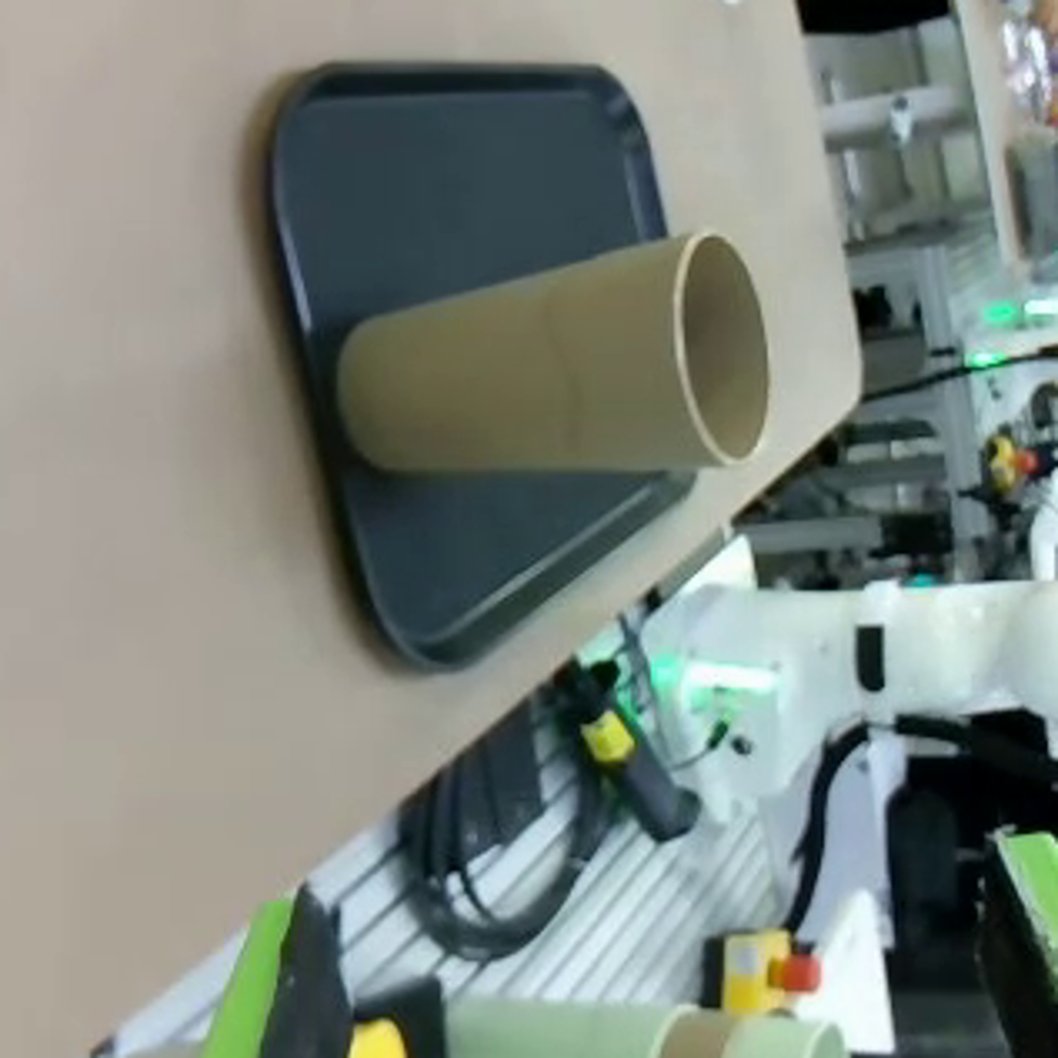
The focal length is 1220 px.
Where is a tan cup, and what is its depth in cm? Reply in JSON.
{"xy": [615, 362], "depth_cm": 40.6}
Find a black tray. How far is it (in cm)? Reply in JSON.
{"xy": [432, 185], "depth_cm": 55.1}
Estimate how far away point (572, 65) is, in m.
0.653
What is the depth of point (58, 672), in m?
0.354
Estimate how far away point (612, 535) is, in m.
0.657
